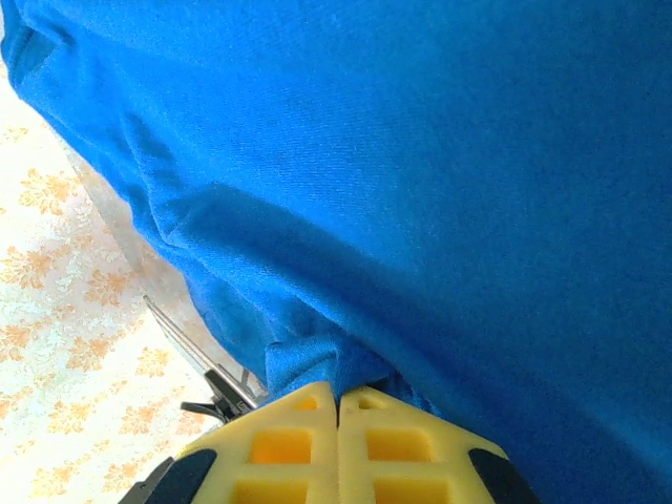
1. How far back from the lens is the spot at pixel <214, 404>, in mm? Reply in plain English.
Its depth is about 417 millimeters.
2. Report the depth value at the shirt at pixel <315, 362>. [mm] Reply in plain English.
Roughly 103 millimeters from the viewpoint.
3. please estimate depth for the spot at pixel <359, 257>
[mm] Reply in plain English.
Looks like 97 millimeters.
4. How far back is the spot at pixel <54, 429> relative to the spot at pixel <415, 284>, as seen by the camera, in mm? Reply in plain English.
Looks like 457 millimeters.
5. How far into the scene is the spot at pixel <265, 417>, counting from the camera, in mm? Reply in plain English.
Approximately 73 millimeters.
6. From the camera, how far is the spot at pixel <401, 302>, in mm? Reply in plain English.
Approximately 91 millimeters.
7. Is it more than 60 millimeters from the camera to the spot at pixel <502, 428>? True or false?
True.
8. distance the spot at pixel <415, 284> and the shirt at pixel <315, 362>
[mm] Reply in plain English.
They're about 35 millimeters apart.
